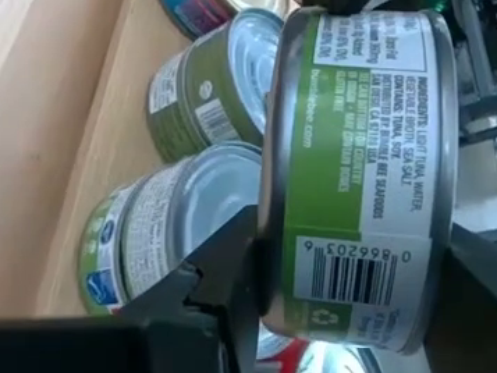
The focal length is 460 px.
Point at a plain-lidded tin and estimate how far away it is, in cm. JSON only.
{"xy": [359, 152], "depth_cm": 8.4}
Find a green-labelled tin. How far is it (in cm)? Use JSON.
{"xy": [99, 273], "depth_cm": 17.4}
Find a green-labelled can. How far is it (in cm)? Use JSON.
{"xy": [210, 84], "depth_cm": 21.0}
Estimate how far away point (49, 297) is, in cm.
17.8
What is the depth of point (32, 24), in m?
0.253
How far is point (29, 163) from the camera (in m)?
0.230
